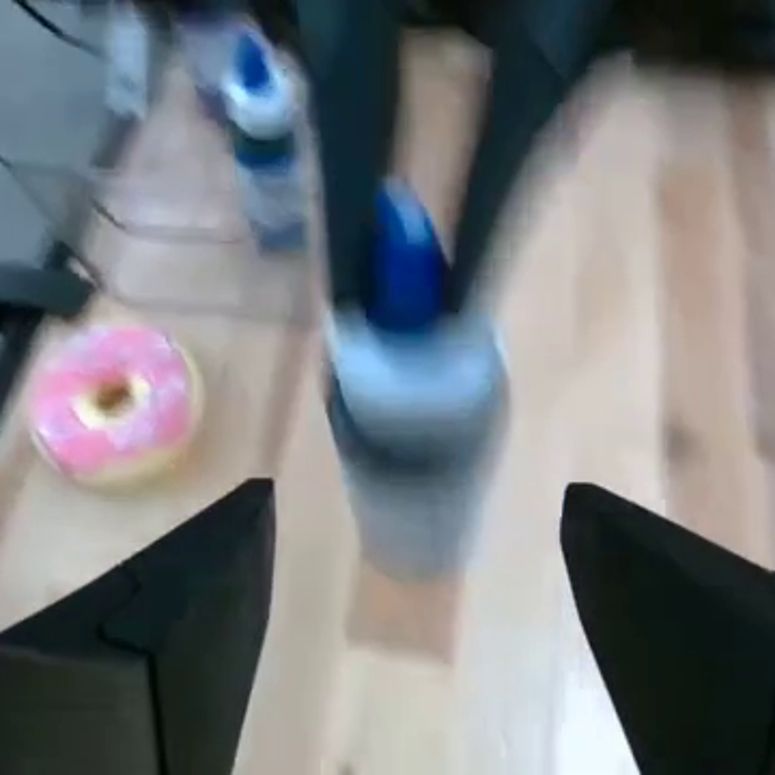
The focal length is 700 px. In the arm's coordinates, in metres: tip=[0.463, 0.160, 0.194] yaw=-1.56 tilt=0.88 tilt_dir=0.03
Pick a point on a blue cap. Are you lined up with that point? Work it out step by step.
Blue cap: at (410, 259)
Going straight down, the gripper lands at: (393, 687)
Offset right in the image ~ -0.002 m
Offset up in the image ~ 0.028 m
Image right, in the arm's axes = (cos(yaw), sin(yaw)) = (cos(-1.56), sin(-1.56)) = (0.011, -1.000)
Image up, in the arm's axes = (-sin(yaw), cos(yaw)) = (1.000, 0.011)
Move = offset right * image right + offset up * image up = -0.002 * (0.011, -1.000) + 0.028 * (1.000, 0.011) = (0.028, 0.002) m
Target = tip + move = (0.463, 0.160) + (0.028, 0.002) = (0.491, 0.162) m
Distance to move = sqrt(0.028**2 + 0.002**2) = 0.028 m
Lined up (within 0.02 m)? 0.028 >= 0.02, so no
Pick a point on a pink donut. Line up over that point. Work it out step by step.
Pink donut: at (119, 386)
Going straight down, the gripper lands at: (393, 687)
Offset right in the image ~ -0.127 m
Offset up in the image ~ 0.128 m
Image right, in the arm's axes = (cos(yaw), sin(yaw)) = (cos(-1.56), sin(-1.56)) = (0.011, -1.000)
Image up, in the arm's axes = (-sin(yaw), cos(yaw)) = (1.000, 0.011)
Move = offset right * image right + offset up * image up = -0.127 * (0.011, -1.000) + 0.128 * (1.000, 0.011) = (0.127, 0.128) m
Target = tip + move = (0.463, 0.160) + (0.127, 0.128) = (0.590, 0.288) m
Distance to move = sqrt(0.127**2 + 0.128**2) = 0.180 m
Lined up to begin with (within 0.02 m)? 0.180 >= 0.02, so no
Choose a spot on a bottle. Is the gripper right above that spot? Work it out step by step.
Bottle: at (261, 110)
Going straight down, the gripper lands at: (393, 687)
Offset right in the image ~ -0.056 m
Offset up in the image ~ 0.225 m
Image right, in the arm's axes = (cos(yaw), sin(yaw)) = (cos(-1.56), sin(-1.56)) = (0.011, -1.000)
Image up, in the arm's axes = (-sin(yaw), cos(yaw)) = (1.000, 0.011)
Move = offset right * image right + offset up * image up = -0.056 * (0.011, -1.000) + 0.225 * (1.000, 0.011) = (0.224, 0.058) m
Target = tip + move = (0.463, 0.160) + (0.224, 0.058) = (0.687, 0.218) m
Distance to move = sqrt(0.224**2 + 0.058**2) = 0.231 m
Lined up (within 0.02 m)? 0.231 >= 0.02, so no
